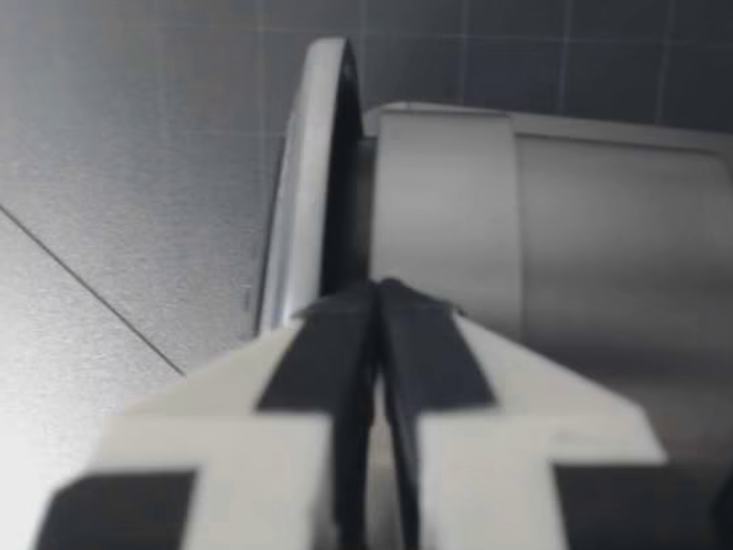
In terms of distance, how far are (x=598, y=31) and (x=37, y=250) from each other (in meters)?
0.305

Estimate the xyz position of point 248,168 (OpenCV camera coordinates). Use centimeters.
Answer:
(-5.7, -5.2, 41.5)

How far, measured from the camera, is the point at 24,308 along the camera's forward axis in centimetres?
44.5

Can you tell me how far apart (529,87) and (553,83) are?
0.042 ft

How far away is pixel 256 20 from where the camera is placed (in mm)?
388

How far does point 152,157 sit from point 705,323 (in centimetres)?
29.9

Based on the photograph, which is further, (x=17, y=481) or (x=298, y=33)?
(x=17, y=481)

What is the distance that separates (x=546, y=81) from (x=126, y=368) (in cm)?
26.7

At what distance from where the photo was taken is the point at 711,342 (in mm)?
184

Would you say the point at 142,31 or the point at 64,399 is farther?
the point at 64,399

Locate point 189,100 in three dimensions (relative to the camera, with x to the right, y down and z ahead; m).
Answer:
(-0.084, -0.083, 0.403)

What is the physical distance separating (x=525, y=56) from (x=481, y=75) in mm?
24

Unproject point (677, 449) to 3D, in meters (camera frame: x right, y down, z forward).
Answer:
(0.069, 0.039, 0.188)

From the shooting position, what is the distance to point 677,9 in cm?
42.5

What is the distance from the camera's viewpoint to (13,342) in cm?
45.1

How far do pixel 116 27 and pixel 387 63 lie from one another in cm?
12.9

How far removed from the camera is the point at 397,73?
0.420 m

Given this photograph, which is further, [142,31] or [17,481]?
[17,481]

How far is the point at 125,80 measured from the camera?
40.0 centimetres

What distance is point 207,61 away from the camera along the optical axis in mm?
396

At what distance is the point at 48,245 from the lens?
0.434m
